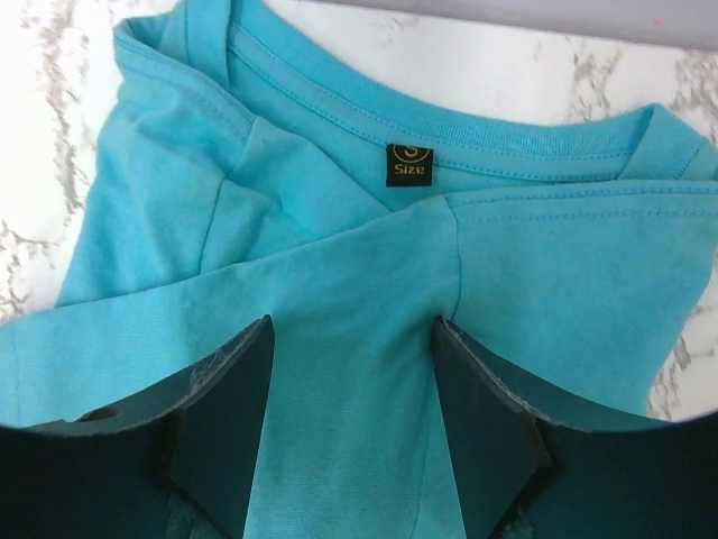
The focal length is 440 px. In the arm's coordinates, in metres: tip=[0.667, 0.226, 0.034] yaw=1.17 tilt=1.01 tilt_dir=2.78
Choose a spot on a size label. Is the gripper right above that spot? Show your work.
Size label: pixel (410, 165)
Where the gripper would land: (351, 331)
Error right in the picture ≈ 0.022 m
Error up in the picture ≈ 0.059 m
Picture right, in the arm's axes = (cos(yaw), sin(yaw)) = (cos(1.17), sin(1.17)) = (0.390, 0.921)
Picture up, in the arm's axes = (-sin(yaw), cos(yaw)) = (-0.921, 0.390)
Move = error right × picture right + error up × picture up = 0.022 × (0.390, 0.921) + 0.059 × (-0.921, 0.390) = (-0.046, 0.043) m
Target = tip + move = (0.667, 0.226) + (-0.046, 0.043) = (0.621, 0.269) m
Length of the move = √((-0.046)² + 0.043²) = 0.063 m
Lined up (within 0.02 m)? 0.063 ≥ 0.02, so no
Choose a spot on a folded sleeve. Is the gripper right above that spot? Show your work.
Folded sleeve: pixel (338, 282)
Where the gripper would land: (351, 331)
Error right in the picture ≈ -0.004 m
Error up in the picture ≈ 0.018 m
Picture right, in the arm's axes = (cos(yaw), sin(yaw)) = (cos(1.17), sin(1.17)) = (0.390, 0.921)
Picture up, in the arm's axes = (-sin(yaw), cos(yaw)) = (-0.921, 0.390)
Move = error right × picture right + error up × picture up = -0.004 × (0.390, 0.921) + 0.018 × (-0.921, 0.390) = (-0.018, 0.003) m
Target = tip + move = (0.667, 0.226) + (-0.018, 0.003) = (0.649, 0.229) m
Length of the move = √((-0.018)² + 0.003²) = 0.018 m
Lined up (within 0.02 m)? 0.018 < 0.02, so yes
